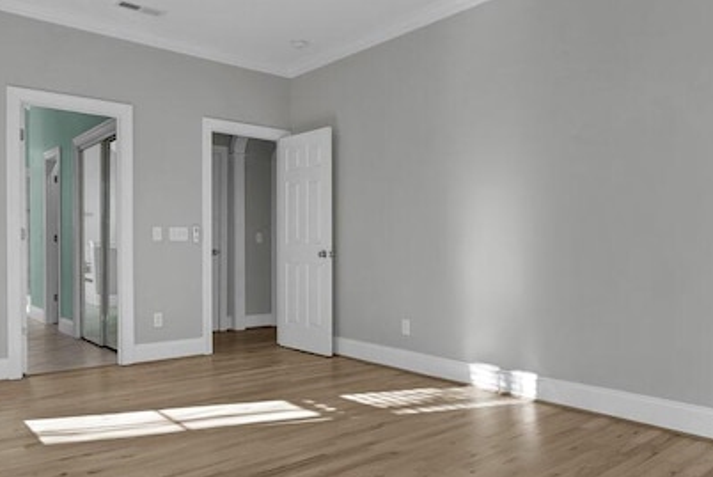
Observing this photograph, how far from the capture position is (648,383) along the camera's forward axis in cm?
343

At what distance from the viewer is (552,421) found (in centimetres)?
349

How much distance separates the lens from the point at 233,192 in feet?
24.8

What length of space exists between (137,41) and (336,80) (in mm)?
1834

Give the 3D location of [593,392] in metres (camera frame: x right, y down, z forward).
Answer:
(1.48, 0.97, 3.67)

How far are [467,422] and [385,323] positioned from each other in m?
1.82

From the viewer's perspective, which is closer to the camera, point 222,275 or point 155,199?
point 155,199

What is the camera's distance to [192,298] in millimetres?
5625

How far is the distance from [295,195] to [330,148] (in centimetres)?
71

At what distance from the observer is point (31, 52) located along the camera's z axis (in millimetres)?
4762

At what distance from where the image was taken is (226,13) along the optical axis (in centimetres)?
488

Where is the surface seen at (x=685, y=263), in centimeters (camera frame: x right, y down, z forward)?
(184, 14, 330)

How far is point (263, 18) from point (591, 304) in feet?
11.3

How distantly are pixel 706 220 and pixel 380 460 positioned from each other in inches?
85.8

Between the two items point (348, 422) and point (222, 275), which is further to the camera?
point (222, 275)

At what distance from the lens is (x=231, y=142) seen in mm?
7536

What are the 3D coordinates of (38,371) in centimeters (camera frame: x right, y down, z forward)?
(-266, 111, 492)

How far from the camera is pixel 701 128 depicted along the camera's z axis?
325cm

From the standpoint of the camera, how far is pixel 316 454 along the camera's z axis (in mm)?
2929

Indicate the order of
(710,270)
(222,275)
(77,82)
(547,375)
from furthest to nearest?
(222,275) > (77,82) > (547,375) > (710,270)

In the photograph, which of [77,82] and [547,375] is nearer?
[547,375]

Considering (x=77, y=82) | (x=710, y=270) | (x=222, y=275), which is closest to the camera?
(x=710, y=270)

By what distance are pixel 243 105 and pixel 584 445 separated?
4469 mm
